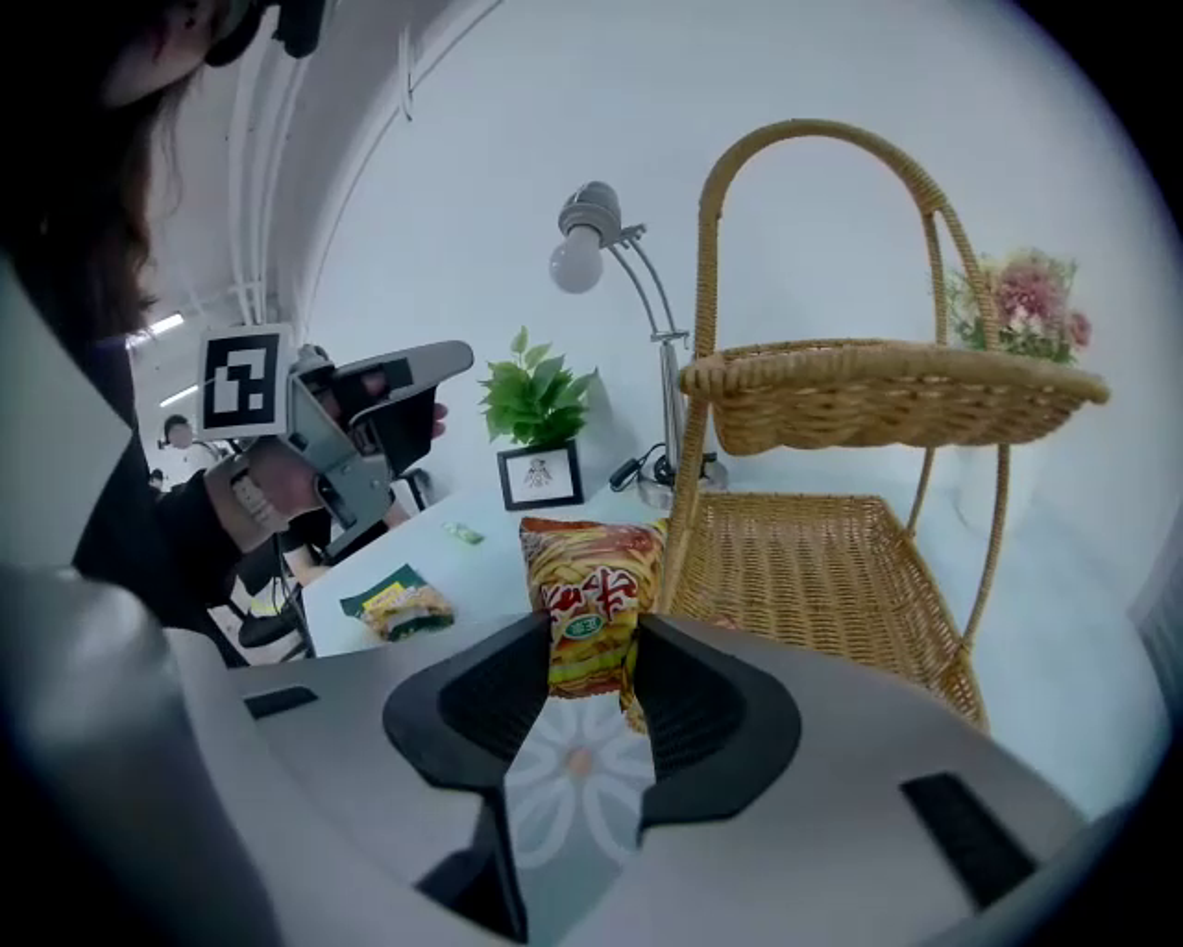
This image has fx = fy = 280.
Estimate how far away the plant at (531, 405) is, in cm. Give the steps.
Physical size ≈ 16.0 cm
Opposite edges: (524, 444), (544, 344)
Size in pixels = √((544 − 524)² + (444 − 344)²) = 102 px
Distance from the camera = focal length × physical size / size in pixels = 280 × 16.0 / 102 = 43.9 cm
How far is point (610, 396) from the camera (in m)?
0.547
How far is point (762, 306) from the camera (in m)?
0.339
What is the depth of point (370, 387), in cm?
14.8
